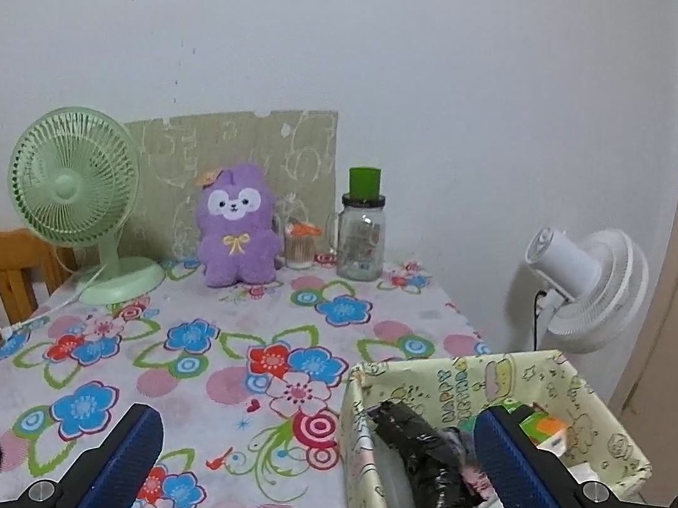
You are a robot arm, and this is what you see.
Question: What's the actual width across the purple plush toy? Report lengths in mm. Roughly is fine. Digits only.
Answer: 124

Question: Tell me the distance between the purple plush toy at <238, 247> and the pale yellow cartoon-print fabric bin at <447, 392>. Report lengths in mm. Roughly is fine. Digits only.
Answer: 423

